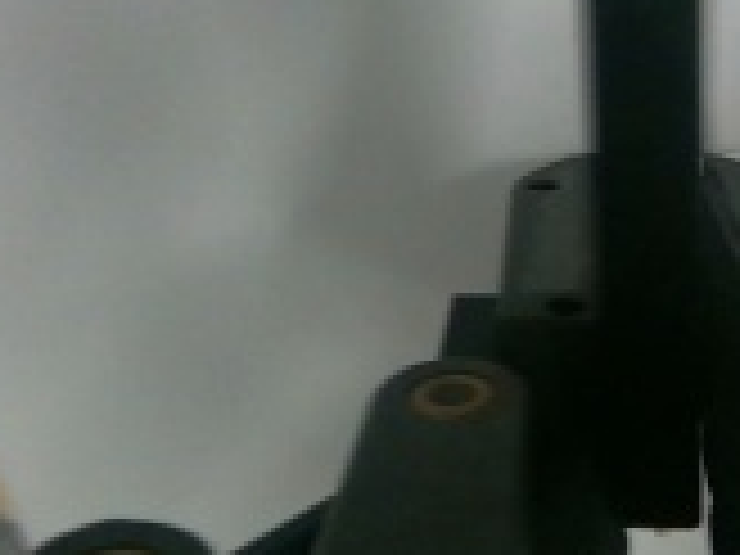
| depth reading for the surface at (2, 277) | 106 mm |
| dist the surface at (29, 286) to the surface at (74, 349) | 8 mm |
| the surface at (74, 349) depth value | 109 mm |
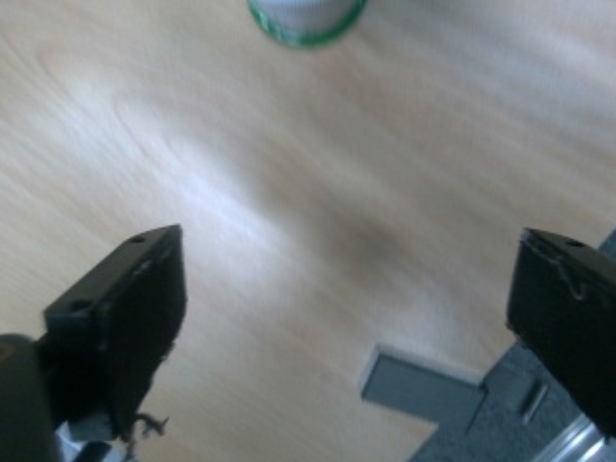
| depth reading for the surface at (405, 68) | 139 mm |
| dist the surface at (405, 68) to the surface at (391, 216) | 50 mm |
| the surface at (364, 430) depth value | 170 mm |
